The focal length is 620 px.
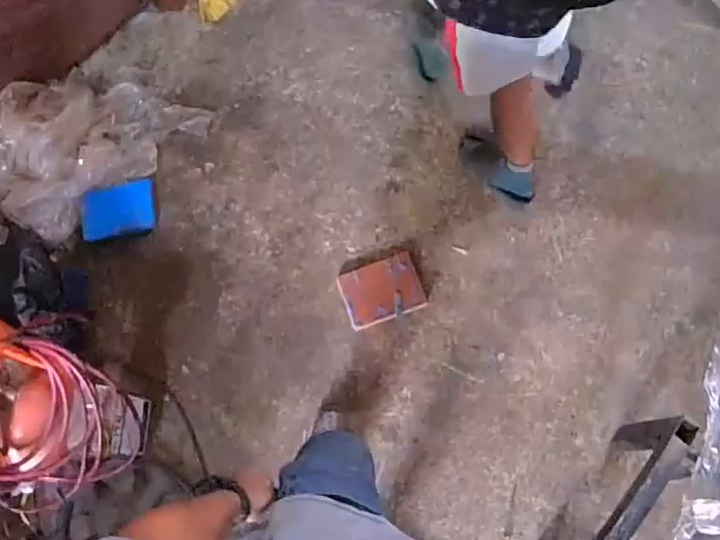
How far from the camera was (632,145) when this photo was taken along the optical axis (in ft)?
5.420

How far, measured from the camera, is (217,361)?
150.4 centimetres

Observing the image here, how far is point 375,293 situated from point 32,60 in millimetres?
1213

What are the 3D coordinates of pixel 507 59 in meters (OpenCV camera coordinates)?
(0.325, -0.437, 1.230)

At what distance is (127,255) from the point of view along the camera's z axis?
156.7 centimetres

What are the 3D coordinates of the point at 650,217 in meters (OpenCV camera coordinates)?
(0.833, -0.135, 1.608)

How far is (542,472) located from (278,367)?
714mm

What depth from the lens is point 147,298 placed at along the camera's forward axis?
5.034 ft

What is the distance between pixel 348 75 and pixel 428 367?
2.787 feet

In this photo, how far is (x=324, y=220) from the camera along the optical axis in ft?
5.335

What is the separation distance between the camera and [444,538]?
54.17 inches

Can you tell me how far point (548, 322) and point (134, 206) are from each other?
3.676 ft

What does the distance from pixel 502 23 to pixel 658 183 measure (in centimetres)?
89.4

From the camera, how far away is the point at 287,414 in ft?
4.772

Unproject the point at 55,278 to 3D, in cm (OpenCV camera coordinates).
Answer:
(-83.1, 3.0, 154.6)

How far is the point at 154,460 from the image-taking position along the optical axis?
1.363m

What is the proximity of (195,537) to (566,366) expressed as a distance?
119.4cm

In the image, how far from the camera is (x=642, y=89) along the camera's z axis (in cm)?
168.0
